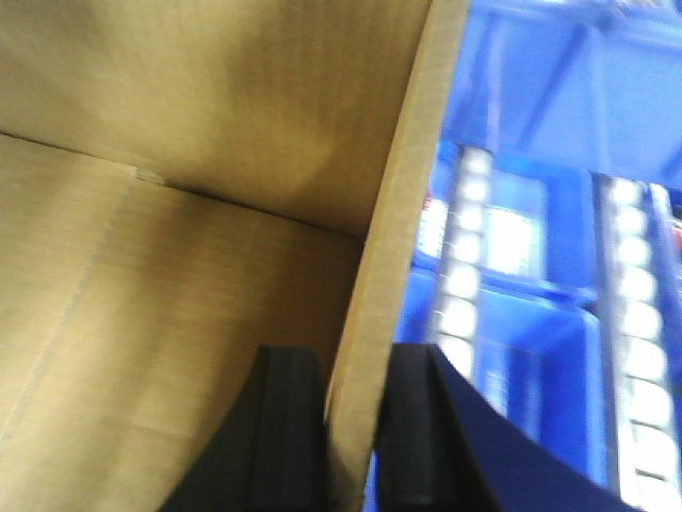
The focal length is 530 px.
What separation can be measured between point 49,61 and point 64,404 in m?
0.169

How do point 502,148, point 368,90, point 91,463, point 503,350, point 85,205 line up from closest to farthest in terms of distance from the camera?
point 368,90, point 91,463, point 85,205, point 502,148, point 503,350

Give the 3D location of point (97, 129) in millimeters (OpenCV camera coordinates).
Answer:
(-134, -60, 292)

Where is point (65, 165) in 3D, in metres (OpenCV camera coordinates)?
(-0.170, -0.045, 0.327)

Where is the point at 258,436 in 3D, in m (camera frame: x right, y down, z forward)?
(-0.013, 0.031, 0.082)

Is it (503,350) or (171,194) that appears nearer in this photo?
(171,194)

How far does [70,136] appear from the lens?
312mm

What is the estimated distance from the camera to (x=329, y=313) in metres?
0.311

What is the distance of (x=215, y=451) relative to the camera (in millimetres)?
78

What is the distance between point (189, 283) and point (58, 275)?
7.5 cm

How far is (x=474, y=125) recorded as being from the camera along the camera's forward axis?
50.8 cm

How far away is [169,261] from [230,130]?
8.6 centimetres

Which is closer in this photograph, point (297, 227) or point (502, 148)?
point (297, 227)

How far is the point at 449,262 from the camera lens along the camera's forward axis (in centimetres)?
46.4

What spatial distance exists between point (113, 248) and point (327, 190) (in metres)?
0.129

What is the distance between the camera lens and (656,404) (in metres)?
0.386

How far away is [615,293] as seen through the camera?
17.90 inches

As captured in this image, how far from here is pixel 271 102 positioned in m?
0.231

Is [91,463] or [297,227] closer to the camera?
[91,463]

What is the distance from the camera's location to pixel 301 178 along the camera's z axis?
10.91 inches

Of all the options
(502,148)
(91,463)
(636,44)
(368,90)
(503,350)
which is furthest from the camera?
(503,350)

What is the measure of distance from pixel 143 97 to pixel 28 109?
0.272 feet
